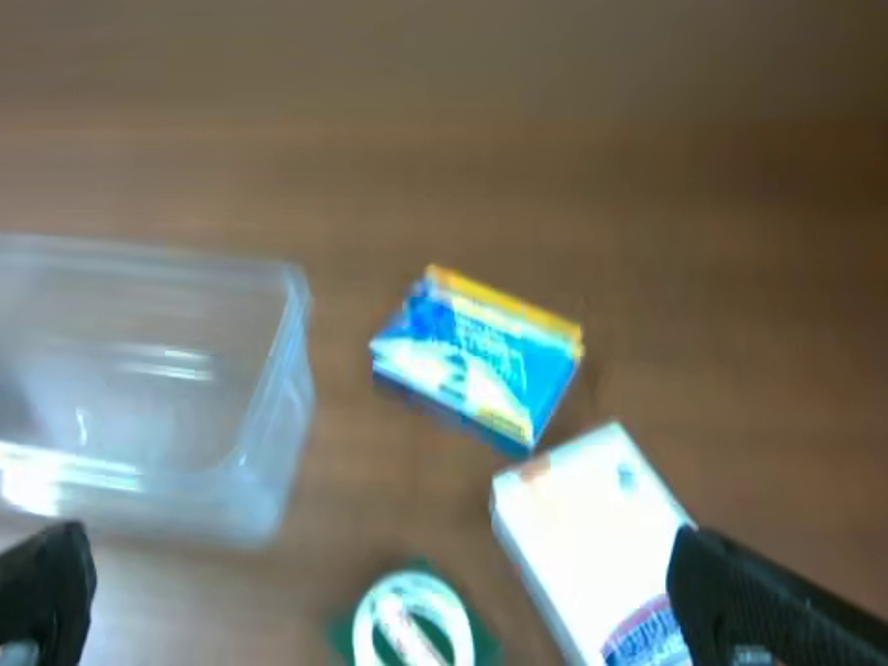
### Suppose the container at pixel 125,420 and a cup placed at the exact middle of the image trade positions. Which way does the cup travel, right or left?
left

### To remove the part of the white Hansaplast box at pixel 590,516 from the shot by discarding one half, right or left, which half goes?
right

